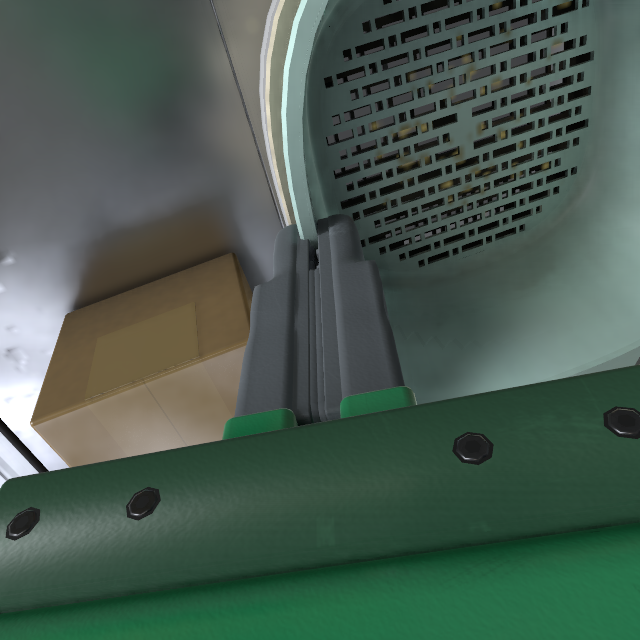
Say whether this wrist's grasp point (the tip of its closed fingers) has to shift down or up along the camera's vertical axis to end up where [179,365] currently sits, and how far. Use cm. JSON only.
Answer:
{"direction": "down", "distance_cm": 3.5}

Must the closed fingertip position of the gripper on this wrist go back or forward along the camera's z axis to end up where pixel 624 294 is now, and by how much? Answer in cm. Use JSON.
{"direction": "forward", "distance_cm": 5.9}

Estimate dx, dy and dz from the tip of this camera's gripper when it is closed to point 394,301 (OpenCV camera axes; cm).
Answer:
(3.3, 1.0, 7.2)

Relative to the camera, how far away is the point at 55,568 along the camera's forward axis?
0.200ft

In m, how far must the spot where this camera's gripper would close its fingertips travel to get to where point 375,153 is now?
0.071

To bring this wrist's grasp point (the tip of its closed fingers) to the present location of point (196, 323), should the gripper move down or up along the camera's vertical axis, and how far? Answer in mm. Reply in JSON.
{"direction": "down", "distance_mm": 20}

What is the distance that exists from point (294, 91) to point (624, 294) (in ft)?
0.563

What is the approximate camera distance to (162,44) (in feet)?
0.629

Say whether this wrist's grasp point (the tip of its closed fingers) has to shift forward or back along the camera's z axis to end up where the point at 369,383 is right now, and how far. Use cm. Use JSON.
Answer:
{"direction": "back", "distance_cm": 6.7}

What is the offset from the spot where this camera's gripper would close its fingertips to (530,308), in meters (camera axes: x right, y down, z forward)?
(0.092, 0.013, 0.068)

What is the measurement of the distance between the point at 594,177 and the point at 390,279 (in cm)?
10.5

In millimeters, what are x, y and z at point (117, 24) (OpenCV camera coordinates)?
(-76, -110, 185)

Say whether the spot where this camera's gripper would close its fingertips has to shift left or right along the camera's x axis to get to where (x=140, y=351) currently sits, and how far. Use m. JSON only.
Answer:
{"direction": "left", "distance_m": 0.072}

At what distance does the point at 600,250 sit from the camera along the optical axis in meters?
0.224

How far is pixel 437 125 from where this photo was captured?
0.221 metres

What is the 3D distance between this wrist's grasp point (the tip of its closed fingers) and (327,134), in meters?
0.066

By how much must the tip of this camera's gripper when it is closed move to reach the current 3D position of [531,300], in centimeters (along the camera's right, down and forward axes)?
(9.4, 1.0, 7.0)

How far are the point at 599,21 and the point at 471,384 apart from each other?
152 millimetres

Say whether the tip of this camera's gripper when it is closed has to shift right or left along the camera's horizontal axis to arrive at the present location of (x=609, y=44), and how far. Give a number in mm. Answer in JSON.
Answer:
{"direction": "right", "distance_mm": 116}

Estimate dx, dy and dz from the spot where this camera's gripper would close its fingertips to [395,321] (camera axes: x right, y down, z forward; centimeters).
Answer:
(3.2, 1.9, 6.2)
